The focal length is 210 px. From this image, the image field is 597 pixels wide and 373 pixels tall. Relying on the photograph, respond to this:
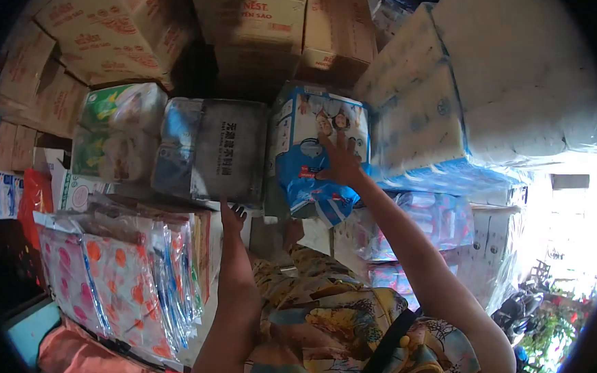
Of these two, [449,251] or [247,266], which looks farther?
[449,251]

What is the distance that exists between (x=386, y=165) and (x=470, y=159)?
23.8cm

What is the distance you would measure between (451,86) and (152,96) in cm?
90.7

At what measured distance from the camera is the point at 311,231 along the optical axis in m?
1.250

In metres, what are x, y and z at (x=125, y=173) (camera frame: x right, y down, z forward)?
(-0.644, -0.045, 0.588)

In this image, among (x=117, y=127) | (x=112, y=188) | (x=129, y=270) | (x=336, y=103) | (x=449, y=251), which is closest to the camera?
(x=129, y=270)

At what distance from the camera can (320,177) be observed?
0.492 m

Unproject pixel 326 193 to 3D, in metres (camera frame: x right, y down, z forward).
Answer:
(0.071, 0.017, 0.521)

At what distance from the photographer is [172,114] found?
671 millimetres

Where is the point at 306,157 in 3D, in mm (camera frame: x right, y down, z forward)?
(18, -66, 480)

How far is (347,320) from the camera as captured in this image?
0.232 m

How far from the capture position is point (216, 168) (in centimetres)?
60.8

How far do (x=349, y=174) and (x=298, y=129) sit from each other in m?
0.165

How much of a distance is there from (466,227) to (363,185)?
1.766ft

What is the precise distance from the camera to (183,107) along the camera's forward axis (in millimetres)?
691

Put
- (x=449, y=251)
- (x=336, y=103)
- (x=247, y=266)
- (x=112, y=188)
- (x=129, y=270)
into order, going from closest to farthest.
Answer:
(x=129, y=270) → (x=247, y=266) → (x=336, y=103) → (x=449, y=251) → (x=112, y=188)

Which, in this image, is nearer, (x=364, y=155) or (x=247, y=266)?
(x=247, y=266)

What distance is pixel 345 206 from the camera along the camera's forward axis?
543 mm

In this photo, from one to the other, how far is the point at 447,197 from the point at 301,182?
469 millimetres

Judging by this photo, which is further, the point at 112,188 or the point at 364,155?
the point at 112,188

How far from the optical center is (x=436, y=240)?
1.718 feet

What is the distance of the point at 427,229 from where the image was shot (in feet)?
1.714

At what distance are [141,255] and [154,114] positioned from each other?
1.956 feet
